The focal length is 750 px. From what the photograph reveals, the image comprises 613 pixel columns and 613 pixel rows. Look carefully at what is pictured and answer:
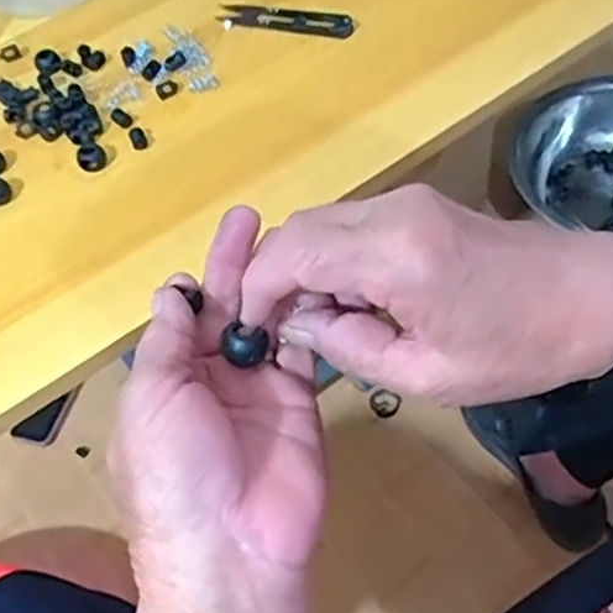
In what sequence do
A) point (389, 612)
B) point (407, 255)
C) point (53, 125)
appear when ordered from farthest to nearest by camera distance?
point (389, 612), point (53, 125), point (407, 255)

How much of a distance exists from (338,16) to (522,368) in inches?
14.07

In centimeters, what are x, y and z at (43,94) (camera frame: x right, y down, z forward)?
(-17.4, -14.0, 50.2)

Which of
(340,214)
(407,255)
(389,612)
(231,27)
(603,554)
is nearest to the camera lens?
(407,255)

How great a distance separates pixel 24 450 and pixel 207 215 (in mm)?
594

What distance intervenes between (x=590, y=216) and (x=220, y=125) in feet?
2.369

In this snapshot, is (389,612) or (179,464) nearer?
(179,464)

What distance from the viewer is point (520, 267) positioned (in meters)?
0.229

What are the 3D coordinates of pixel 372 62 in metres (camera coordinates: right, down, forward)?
(0.044, -0.164, 0.510)

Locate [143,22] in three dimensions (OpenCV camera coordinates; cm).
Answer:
(-11.5, -20.0, 53.6)

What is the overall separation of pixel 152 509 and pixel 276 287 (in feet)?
0.253

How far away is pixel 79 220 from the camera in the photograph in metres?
0.447

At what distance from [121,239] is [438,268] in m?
0.267

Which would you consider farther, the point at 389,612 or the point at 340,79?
the point at 389,612

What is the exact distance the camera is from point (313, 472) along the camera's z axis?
24.4 centimetres

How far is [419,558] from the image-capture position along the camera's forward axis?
789mm

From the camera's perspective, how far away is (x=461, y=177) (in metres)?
1.063

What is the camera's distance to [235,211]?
0.286m

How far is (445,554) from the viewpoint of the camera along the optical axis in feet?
2.599

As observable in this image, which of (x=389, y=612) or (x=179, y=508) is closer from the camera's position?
(x=179, y=508)

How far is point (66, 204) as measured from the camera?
0.452 meters

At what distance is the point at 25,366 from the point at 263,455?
0.686 ft

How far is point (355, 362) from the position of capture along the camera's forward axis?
24.7cm
